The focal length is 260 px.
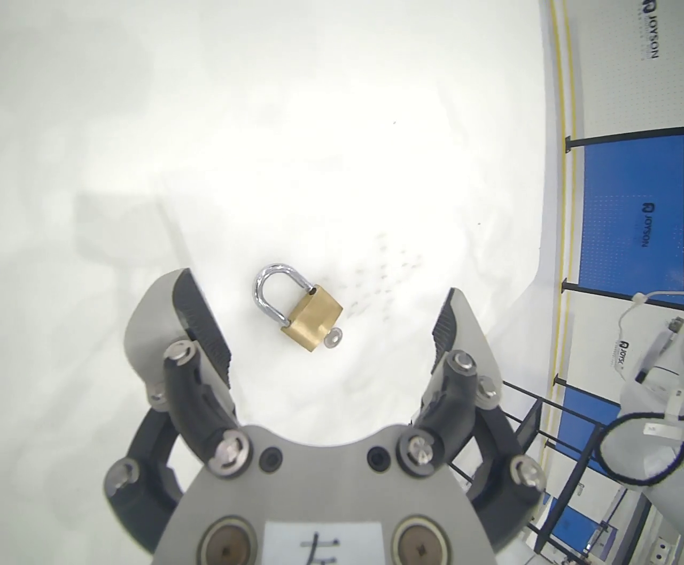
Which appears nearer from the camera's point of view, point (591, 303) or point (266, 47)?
point (266, 47)

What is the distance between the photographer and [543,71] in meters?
0.374

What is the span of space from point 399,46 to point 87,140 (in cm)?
24.1

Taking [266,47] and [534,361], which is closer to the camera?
[266,47]

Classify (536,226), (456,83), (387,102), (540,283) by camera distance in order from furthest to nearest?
1. (540,283)
2. (536,226)
3. (456,83)
4. (387,102)

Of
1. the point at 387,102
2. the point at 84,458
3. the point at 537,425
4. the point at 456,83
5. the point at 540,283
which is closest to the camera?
the point at 84,458

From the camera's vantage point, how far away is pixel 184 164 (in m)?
0.144

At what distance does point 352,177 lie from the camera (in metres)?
0.211

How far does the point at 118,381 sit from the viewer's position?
0.487ft

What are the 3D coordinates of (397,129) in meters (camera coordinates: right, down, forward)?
(0.059, -0.140, 0.228)

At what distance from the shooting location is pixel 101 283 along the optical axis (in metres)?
0.134

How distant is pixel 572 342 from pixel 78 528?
14.992 feet

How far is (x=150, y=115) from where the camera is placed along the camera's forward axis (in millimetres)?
130

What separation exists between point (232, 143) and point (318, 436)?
0.881 feet

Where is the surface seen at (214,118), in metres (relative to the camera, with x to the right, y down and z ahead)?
(-0.070, -0.098, 0.147)

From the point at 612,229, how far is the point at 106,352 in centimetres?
365.4

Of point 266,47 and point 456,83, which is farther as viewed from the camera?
point 456,83

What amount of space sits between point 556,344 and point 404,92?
4505 mm

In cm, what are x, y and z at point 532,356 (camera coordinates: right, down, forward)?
(235.3, 84.6, 291.1)

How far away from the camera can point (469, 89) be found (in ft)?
0.902

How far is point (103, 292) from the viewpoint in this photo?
0.445 feet

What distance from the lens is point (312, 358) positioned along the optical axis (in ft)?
0.749

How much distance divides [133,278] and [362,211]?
0.173m
